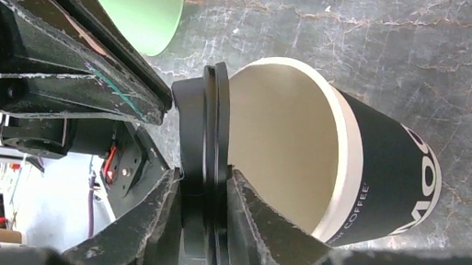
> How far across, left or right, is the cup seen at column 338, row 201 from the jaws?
right: 47 mm
